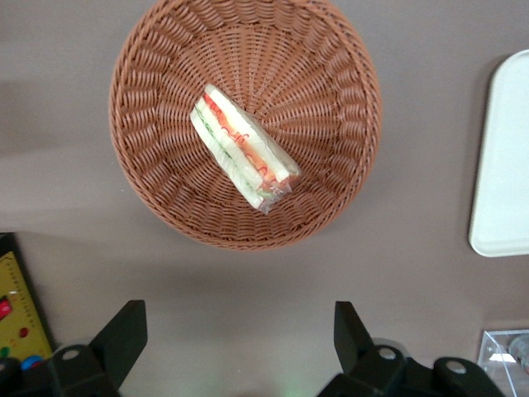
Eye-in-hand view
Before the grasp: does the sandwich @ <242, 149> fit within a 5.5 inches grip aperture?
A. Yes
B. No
A.
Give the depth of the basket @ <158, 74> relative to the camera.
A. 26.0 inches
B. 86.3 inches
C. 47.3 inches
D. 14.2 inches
D.
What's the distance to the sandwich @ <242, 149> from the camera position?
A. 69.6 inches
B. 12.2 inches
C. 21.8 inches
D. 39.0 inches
B.
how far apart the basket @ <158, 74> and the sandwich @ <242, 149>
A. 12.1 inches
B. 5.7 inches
B.
